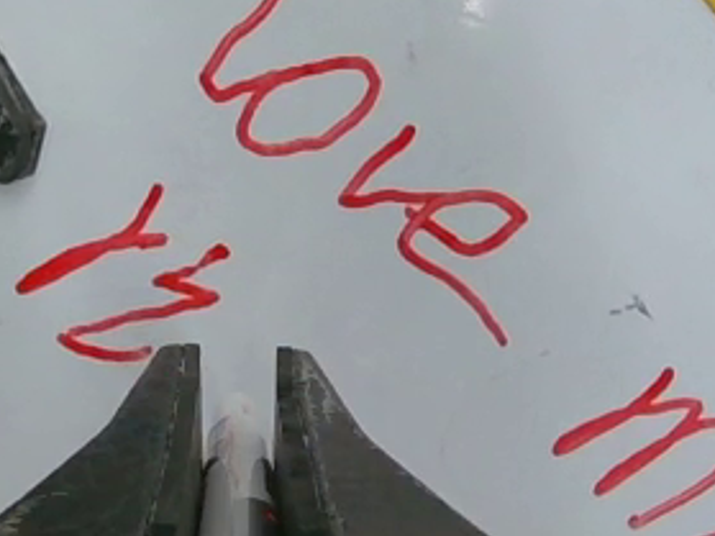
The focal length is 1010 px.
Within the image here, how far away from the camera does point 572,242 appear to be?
0.20m

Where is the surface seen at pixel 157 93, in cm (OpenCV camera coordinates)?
(-3.8, -3.3, 18.9)

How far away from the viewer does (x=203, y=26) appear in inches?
7.30

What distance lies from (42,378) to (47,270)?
0.077 ft

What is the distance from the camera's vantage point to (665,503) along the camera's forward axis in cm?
21.2

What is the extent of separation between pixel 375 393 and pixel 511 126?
0.194ft

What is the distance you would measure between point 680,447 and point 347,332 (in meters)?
0.07

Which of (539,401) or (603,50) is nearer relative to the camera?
(603,50)

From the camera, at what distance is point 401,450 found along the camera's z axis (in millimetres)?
209

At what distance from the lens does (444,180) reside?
0.19 meters

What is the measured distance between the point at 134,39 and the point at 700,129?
106mm

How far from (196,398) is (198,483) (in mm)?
11

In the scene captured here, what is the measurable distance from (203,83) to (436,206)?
0.164ft

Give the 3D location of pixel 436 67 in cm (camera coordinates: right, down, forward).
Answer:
(1.4, -3.7, 18.7)

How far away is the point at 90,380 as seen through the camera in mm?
206

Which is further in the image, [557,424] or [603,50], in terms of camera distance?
[557,424]

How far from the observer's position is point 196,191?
0.20 metres

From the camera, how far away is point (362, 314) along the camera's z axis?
0.20 m

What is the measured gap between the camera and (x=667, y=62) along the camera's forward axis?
0.19 metres

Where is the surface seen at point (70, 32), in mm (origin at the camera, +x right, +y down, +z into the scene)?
(-54, -45, 186)
